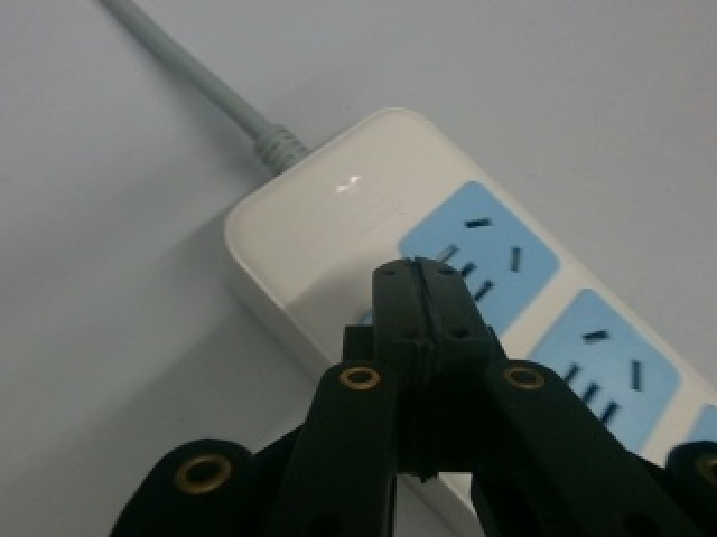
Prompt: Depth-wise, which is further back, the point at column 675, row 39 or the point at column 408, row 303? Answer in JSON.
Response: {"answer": "point at column 675, row 39"}

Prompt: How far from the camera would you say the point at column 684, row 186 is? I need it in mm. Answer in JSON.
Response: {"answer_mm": 194}

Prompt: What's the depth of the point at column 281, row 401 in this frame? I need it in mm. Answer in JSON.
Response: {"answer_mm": 130}

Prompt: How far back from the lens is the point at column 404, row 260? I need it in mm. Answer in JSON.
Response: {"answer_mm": 119}

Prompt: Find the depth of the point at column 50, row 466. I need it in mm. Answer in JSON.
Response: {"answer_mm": 113}

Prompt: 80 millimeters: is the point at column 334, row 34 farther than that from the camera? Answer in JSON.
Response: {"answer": true}

